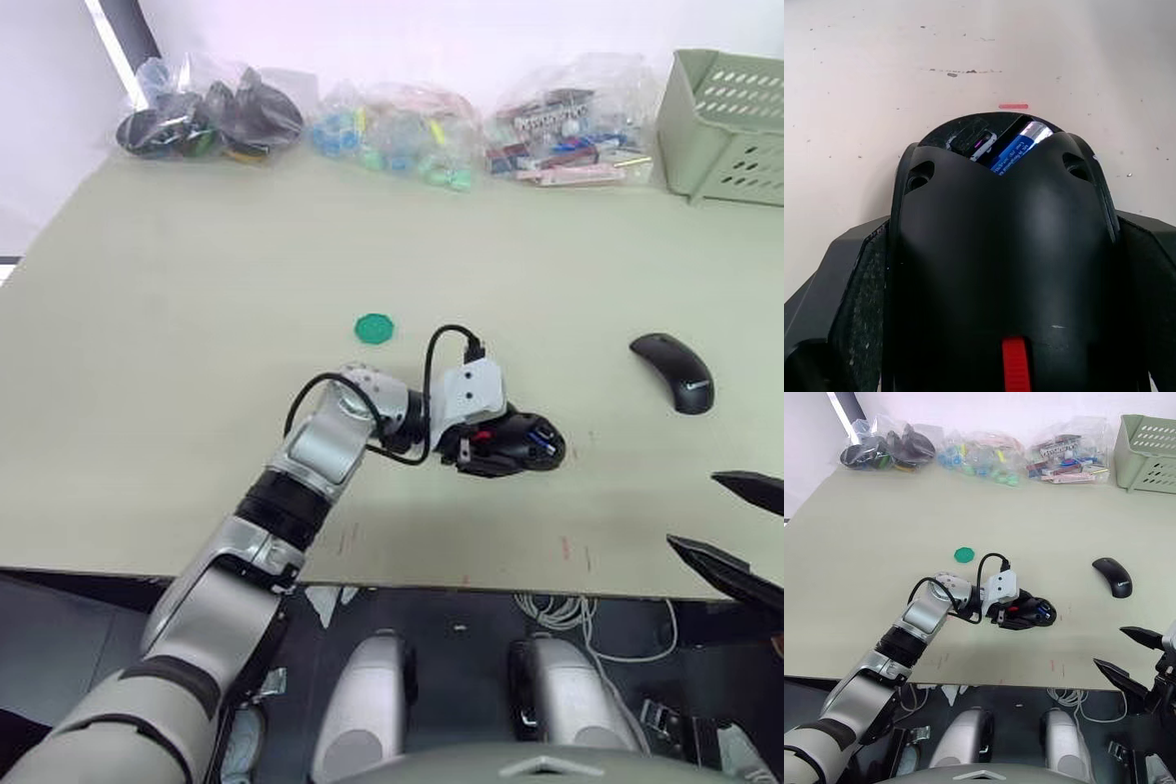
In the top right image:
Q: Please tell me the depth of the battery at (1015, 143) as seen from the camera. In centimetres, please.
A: 10.4 cm
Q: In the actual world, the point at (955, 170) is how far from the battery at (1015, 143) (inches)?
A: 0.8 in
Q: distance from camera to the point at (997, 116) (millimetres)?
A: 117 mm
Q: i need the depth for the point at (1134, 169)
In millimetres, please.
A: 125 mm
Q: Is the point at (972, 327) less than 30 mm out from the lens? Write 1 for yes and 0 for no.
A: 0
